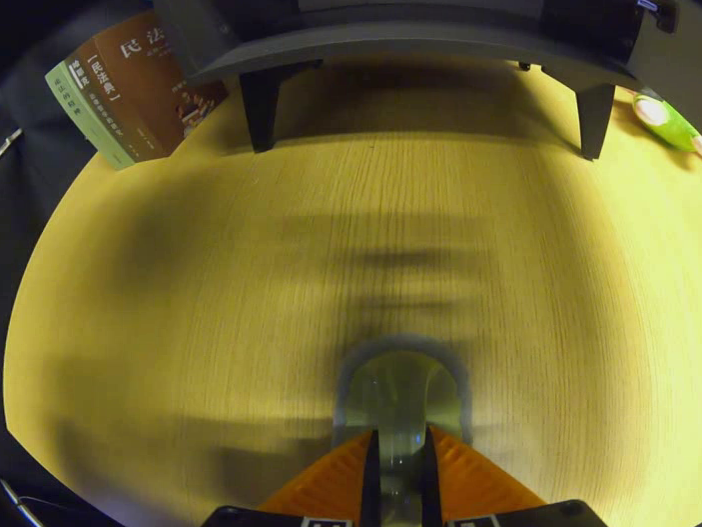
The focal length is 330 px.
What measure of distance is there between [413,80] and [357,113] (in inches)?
4.95

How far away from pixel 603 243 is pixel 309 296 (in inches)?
8.59

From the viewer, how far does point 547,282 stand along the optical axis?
0.599ft

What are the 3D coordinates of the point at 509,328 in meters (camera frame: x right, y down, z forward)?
(0.091, 0.042, 0.170)

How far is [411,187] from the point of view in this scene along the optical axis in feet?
0.81

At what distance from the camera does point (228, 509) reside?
0.213 ft

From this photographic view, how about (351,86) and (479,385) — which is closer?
(479,385)

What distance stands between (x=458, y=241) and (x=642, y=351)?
0.509ft

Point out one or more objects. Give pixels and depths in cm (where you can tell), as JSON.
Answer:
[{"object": "clear glass cup", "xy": [400, 388]}, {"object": "small grey cabinet", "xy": [394, 23]}, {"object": "wooden table", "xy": [175, 258], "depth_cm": 24.3}]

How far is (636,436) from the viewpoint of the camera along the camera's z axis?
111 millimetres

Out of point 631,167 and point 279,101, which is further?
point 279,101

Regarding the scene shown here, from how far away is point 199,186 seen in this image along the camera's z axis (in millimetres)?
295

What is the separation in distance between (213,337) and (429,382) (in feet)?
0.46

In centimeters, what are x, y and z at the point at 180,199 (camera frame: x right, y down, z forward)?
(-17.0, -7.6, 28.9)

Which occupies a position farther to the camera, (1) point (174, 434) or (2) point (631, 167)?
(2) point (631, 167)

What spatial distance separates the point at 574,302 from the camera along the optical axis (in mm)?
171

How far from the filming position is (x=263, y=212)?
25.4 cm

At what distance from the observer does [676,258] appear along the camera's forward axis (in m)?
0.17
